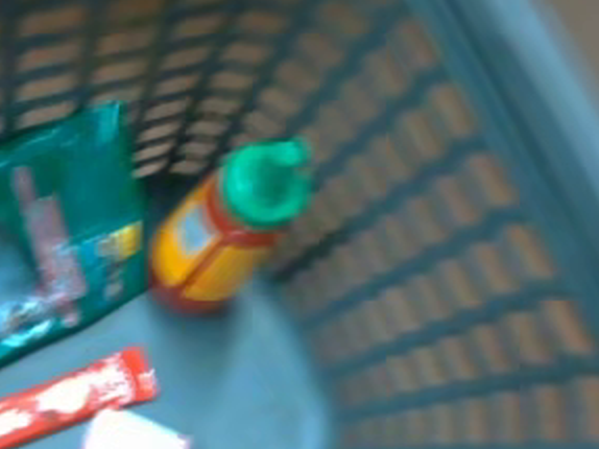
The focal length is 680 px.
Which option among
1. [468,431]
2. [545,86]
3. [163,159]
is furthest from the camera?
[163,159]

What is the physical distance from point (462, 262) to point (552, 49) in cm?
10.0

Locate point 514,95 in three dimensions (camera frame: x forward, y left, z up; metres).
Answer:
(0.283, -0.086, 0.052)

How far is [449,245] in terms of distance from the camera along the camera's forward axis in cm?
32.9

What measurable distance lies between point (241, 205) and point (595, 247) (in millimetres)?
149

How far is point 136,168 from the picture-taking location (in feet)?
1.208

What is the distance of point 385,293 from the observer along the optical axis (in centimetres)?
37.4

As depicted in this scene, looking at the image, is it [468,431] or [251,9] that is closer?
[251,9]

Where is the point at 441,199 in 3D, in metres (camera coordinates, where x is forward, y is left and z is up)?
(0.326, -0.066, 0.011)

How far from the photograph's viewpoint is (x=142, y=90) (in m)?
0.310

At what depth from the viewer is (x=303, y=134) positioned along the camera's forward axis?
386mm

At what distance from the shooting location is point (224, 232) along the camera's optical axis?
328 millimetres

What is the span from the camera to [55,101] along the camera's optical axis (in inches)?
11.48

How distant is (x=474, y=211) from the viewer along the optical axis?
1.023 ft

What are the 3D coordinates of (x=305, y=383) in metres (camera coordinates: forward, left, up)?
(0.447, -0.004, -0.106)

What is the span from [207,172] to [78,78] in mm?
137

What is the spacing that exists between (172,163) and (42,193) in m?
0.076

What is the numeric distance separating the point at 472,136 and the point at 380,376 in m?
0.156

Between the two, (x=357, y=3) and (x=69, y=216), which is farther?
(x=69, y=216)

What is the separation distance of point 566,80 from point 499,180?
47mm

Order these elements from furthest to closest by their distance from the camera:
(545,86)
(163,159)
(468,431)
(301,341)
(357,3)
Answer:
1. (301,341)
2. (163,159)
3. (468,431)
4. (357,3)
5. (545,86)

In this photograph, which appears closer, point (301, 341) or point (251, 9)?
point (251, 9)

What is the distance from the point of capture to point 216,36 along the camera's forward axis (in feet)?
0.978
